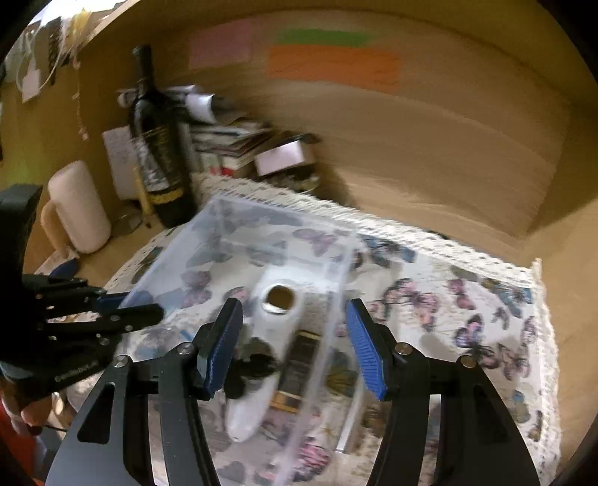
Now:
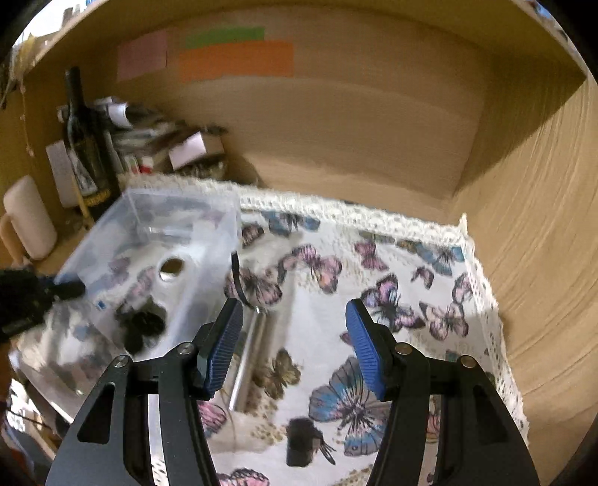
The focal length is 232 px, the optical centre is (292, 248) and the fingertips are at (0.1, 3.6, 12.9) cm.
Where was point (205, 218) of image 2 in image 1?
[300, 236]
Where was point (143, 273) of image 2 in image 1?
[230, 294]
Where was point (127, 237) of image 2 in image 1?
[206, 248]
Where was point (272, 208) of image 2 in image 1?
[371, 234]
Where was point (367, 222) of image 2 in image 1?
[458, 257]
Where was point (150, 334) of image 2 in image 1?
[256, 376]
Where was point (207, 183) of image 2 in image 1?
[301, 197]
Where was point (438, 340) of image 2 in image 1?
[508, 380]
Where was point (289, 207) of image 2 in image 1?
[388, 234]
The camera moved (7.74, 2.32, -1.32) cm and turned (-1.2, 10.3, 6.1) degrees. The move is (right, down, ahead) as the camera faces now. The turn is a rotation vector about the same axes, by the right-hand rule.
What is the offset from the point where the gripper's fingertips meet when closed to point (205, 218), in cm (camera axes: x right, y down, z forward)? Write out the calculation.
Match in image 1: (300, 236)
Lens distortion: too large to triangulate
Depth ~ 25.6 cm
Right of the camera ~ -10.2 cm
Down from the camera ~ -3.5 cm
Offset = (right, down, depth) - fingertips = (-10.2, -3.5, 25.6) - (0.1, 3.6, 12.9) = (-10.3, -7.1, 12.7) cm
Is that point where the fingertips would close? no
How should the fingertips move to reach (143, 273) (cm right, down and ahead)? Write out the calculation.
Match in image 1: (230, 294)
Lens distortion: too large to triangulate
Depth ~ 23.9 cm
Right of the camera ~ -18.2 cm
Down from the camera ~ 3.0 cm
Offset = (right, down, depth) - fingertips = (-18.2, 3.0, 23.9) - (0.1, 3.6, 12.9) = (-18.3, -0.6, 11.0) cm
Is that point where the fingertips would close? no
